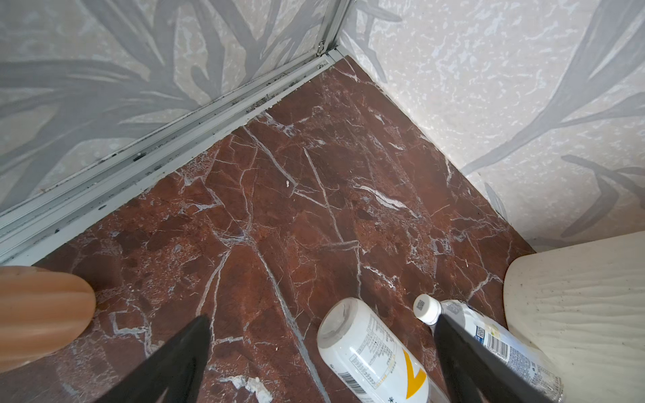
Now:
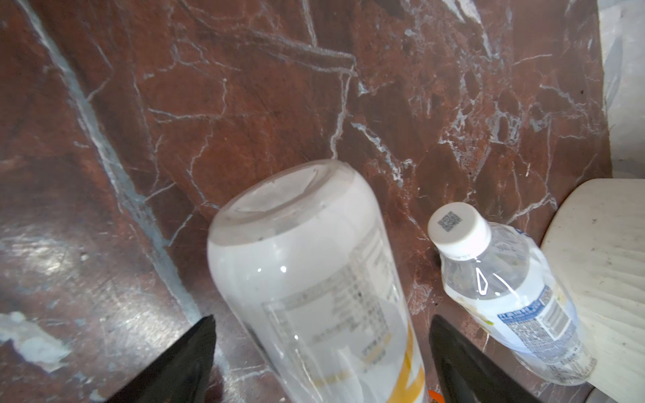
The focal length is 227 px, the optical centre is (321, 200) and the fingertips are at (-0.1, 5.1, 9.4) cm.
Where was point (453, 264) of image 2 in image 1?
[432, 327]
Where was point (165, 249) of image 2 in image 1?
[302, 341]
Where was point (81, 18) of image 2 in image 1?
[275, 259]
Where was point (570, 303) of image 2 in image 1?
[506, 336]
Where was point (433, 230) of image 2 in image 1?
[415, 311]
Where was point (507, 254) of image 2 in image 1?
[454, 314]
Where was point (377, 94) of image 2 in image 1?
[371, 251]
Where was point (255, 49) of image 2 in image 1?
[323, 250]
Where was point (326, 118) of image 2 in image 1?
[353, 267]
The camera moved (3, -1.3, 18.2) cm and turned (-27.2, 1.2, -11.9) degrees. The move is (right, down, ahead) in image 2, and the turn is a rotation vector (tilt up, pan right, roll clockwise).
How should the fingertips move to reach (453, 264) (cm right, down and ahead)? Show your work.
In image 1: (432, 327)
Lens distortion: small, but non-square pixels can throw off triangulation
Depth ~ 14.6 cm
Right of the camera ~ 8.5 cm
Down from the camera ~ 3.8 cm
Offset = (right, down, depth) - fingertips = (8.5, 3.8, 14.6) - (-0.1, 5.1, 9.4) = (8.6, -1.3, 5.2) cm
Would closing now pinch that exact spot? no
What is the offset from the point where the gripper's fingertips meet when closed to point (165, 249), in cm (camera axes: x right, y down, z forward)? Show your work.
In image 1: (302, 341)
Lens distortion: small
With the camera's turn undone = (302, 341) rotated by (27.2, -1.2, 11.9) degrees = (286, 213)
Shift in x = 286 - 165 = 121 px
Pixels from centre = 286 - 321 = -35 px
Depth = (focal length * move right - pixels from centre * move ahead) / shift = (227 * 3 - (-35) * 18.2) / 121 = (681 - (-637)) / 121 = 1318 / 121 = 10.9 cm
Right of the camera ~ -7.5 cm
Down from the camera ~ 2.2 cm
Offset = (right, down, depth) - fingertips = (-7.5, 2.2, 10.9) - (-0.1, 5.1, 9.4) = (-7.4, -2.9, 1.5) cm
Would closing now pinch that exact spot? no
